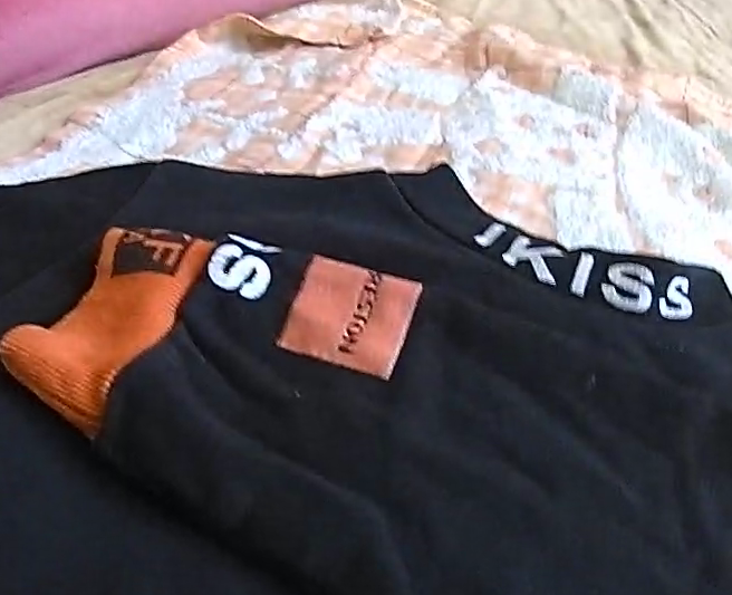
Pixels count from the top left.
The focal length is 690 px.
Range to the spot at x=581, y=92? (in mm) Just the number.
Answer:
443
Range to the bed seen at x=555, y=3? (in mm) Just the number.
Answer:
680
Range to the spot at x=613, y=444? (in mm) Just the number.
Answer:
214
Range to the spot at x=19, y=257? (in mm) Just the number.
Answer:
272
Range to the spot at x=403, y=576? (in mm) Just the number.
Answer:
172
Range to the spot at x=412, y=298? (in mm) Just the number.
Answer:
248
